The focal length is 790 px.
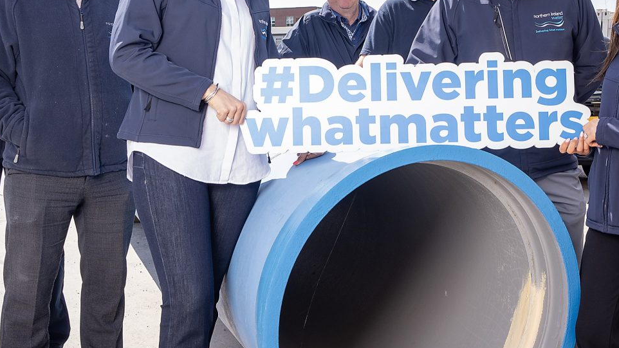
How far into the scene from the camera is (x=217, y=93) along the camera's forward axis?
253cm

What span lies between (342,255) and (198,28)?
178 centimetres

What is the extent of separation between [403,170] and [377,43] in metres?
0.99

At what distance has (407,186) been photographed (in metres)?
3.64

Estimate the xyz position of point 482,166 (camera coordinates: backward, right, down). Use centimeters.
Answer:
(-249, 55, -2)

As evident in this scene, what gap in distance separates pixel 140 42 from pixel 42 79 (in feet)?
2.46

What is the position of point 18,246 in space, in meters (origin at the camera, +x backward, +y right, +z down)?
(-3.17, -1.08, 0.27)

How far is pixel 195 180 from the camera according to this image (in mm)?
2622

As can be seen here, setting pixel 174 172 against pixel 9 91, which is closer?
pixel 174 172

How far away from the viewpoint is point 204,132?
2628mm

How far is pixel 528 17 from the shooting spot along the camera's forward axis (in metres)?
3.04

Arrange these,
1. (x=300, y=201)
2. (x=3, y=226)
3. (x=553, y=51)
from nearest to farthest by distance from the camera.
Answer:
1. (x=300, y=201)
2. (x=553, y=51)
3. (x=3, y=226)

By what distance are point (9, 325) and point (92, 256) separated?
1.30 feet

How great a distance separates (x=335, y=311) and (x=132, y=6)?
1.88 metres

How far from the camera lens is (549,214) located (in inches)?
100

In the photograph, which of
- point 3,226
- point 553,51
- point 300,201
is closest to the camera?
point 300,201

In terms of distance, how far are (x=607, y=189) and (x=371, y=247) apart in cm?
162

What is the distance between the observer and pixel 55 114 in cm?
313

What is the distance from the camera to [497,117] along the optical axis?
8.42 feet

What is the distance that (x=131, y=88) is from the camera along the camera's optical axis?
3426mm

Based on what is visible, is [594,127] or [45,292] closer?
[594,127]

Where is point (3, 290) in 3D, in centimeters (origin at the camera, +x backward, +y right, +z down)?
(-514, -185, 72)

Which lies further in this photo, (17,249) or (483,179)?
(17,249)
